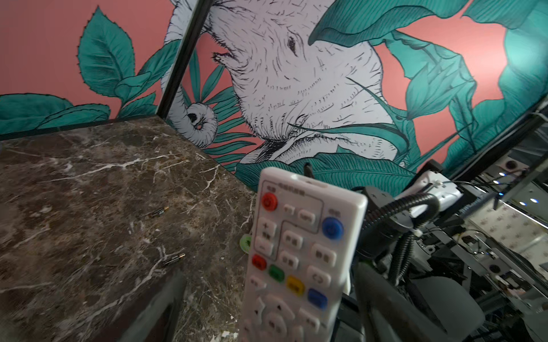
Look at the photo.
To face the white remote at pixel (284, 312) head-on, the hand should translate 0.8cm right and 0.9cm down.
